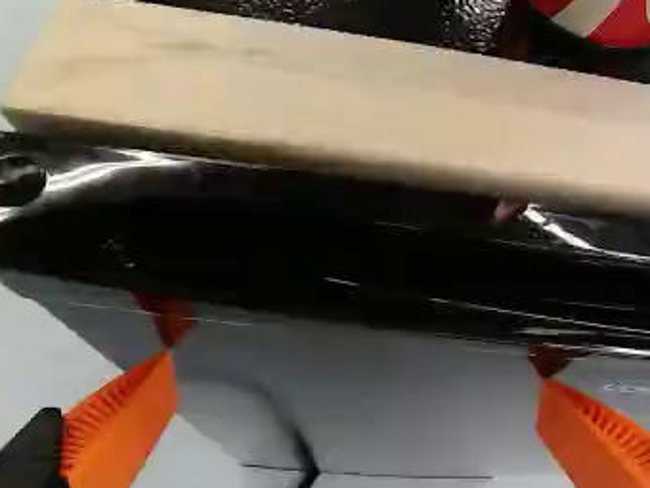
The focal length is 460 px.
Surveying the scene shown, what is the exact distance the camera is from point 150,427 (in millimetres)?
160

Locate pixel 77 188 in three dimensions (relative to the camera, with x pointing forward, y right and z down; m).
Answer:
(0.138, -0.071, -0.015)

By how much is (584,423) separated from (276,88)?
5.75 inches

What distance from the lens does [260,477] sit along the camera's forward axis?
753 millimetres

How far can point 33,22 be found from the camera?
4.089 feet

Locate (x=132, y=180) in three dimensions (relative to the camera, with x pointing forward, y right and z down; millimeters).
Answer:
(138, -55, -18)

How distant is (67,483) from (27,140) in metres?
0.096

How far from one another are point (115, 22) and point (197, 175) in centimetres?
6.5

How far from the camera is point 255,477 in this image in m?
0.753

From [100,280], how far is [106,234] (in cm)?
1.4

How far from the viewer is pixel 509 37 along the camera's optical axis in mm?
177

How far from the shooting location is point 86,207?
137 millimetres

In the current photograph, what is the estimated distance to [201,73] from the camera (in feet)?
0.494

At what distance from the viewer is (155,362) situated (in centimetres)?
16.9

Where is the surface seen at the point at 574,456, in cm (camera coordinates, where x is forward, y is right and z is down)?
(14.5, 8.4, 7.2)

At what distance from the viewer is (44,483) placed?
0.377 ft
